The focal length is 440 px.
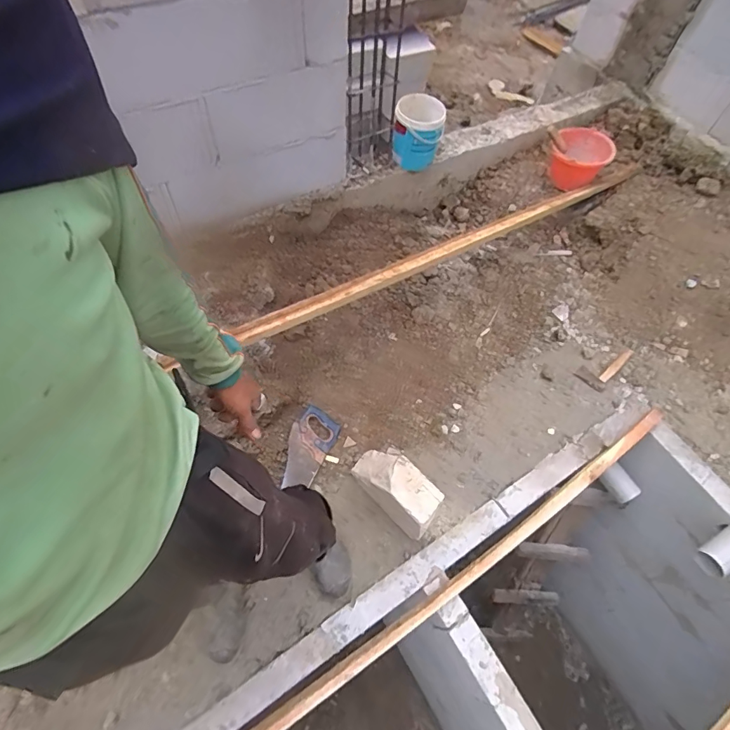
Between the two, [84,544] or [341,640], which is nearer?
[84,544]

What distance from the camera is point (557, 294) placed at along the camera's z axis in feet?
5.26

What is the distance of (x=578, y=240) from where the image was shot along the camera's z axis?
5.542 feet

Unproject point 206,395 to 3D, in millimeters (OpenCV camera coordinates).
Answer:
(-254, 48, 703)

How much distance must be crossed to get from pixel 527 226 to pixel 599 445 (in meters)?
0.86

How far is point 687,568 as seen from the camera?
4.957 feet

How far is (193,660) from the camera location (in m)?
1.05

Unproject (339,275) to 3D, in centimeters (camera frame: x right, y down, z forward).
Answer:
(-8.7, -31.0, 151.2)

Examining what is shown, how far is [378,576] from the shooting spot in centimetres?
115.8

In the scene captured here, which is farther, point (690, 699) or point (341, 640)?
point (690, 699)

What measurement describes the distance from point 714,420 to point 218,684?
1.63 metres

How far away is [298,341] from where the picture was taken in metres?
1.37

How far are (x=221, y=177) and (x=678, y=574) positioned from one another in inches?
79.25

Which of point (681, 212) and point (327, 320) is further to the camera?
point (681, 212)

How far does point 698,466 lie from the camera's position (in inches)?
53.33

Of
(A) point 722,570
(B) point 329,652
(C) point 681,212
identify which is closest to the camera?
(B) point 329,652

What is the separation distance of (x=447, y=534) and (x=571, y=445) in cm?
49.5

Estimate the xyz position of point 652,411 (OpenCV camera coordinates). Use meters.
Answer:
(0.931, 0.149, 1.416)

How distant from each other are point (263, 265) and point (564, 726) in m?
2.55

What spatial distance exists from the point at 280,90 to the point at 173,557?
115.0 centimetres

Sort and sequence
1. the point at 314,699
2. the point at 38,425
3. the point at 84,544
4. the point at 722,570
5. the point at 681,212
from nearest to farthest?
the point at 38,425 → the point at 84,544 → the point at 314,699 → the point at 722,570 → the point at 681,212

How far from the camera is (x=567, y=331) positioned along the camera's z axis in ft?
5.16

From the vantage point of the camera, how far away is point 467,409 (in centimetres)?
139.9
